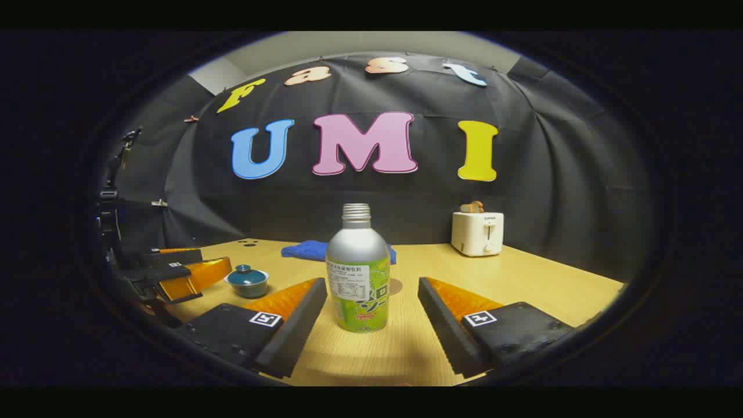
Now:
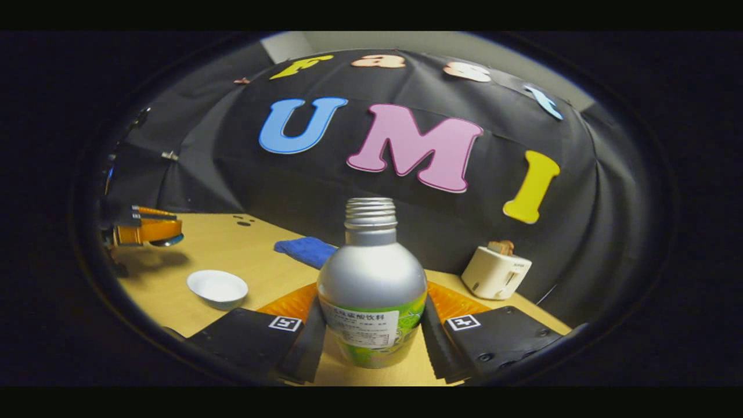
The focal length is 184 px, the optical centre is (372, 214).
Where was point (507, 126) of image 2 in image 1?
[435, 106]
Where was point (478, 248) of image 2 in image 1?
[453, 214]
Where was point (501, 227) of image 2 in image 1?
[465, 190]
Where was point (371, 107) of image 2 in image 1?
[315, 121]
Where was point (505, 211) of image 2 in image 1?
[461, 176]
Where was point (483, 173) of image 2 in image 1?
[427, 150]
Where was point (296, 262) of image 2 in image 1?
[302, 260]
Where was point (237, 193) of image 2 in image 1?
[232, 221]
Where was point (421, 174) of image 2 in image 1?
[375, 165]
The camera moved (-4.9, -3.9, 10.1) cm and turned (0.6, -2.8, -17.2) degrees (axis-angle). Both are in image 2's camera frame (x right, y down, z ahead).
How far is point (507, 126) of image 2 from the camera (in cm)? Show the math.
In image 1: (435, 106)
Lens distortion: too large to triangulate
Depth by eye ≈ 42.6 cm
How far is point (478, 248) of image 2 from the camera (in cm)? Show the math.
In image 1: (453, 214)
Lens distortion: too large to triangulate
Depth by eye ≈ 55.0 cm
